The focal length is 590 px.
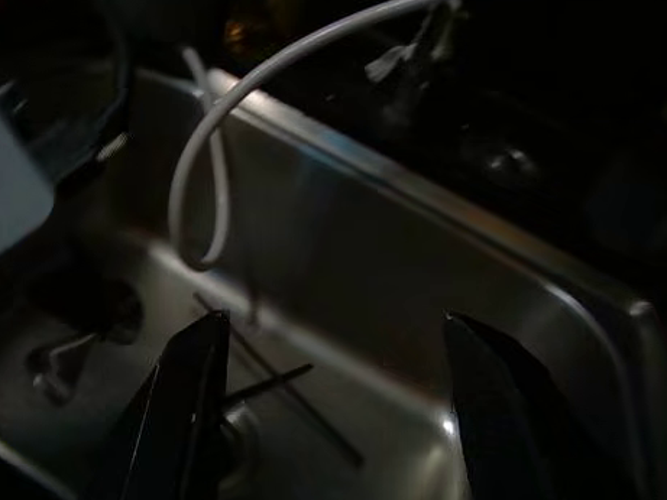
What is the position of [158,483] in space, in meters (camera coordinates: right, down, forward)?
(-0.021, 0.028, 0.068)

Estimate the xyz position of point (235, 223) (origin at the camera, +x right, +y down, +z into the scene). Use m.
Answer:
(-0.094, -0.026, 0.551)

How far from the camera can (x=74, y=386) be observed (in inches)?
18.67

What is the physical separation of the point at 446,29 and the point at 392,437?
1.159ft

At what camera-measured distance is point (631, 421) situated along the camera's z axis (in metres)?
0.393

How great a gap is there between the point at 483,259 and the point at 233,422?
253 millimetres

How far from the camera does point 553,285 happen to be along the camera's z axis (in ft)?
1.569

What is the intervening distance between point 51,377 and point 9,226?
38.6 cm

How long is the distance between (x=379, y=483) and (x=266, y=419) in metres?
0.110

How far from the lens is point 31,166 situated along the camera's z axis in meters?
0.141

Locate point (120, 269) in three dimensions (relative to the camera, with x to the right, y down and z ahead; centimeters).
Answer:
(-20.7, 1.9, 55.6)

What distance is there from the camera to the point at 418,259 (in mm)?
504

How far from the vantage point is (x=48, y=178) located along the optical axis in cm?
14.3

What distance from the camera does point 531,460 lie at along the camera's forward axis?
7.7 cm

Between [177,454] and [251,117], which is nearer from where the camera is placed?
[177,454]

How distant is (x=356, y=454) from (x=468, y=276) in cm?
18.3

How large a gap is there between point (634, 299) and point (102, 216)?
0.476 m

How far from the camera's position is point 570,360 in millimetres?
469

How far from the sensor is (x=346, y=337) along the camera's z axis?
1.858 feet

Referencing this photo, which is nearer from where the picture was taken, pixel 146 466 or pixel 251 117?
pixel 146 466

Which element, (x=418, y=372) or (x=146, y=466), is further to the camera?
(x=418, y=372)
